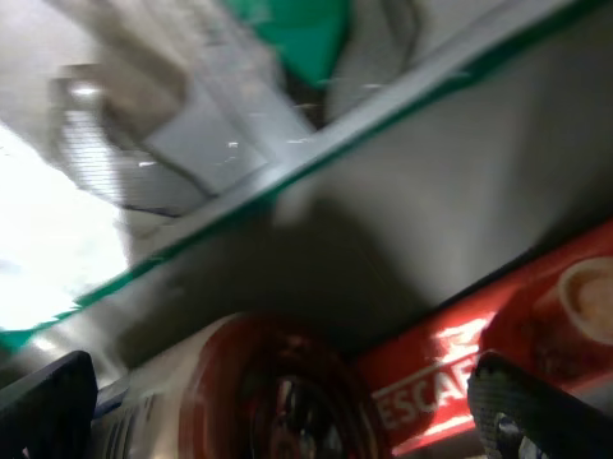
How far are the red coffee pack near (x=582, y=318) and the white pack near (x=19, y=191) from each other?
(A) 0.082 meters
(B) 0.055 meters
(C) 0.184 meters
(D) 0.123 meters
D
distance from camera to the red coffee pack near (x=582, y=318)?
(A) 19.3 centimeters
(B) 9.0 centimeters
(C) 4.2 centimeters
B
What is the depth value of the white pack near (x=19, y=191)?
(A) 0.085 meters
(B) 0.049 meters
A
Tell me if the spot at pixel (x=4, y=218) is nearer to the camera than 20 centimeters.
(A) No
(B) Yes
B
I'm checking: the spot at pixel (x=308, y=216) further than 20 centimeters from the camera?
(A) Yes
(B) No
B
